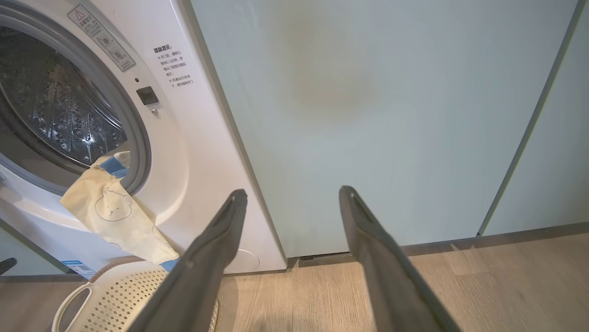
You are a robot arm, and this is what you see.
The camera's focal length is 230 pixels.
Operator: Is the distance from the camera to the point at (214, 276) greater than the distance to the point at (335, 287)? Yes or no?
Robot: no
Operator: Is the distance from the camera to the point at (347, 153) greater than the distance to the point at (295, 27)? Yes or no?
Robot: yes
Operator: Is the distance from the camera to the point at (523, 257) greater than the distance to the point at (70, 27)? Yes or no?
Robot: yes
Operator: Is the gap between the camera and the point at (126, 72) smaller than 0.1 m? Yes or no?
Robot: no
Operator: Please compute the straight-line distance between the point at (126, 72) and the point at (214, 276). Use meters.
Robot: 0.326 m
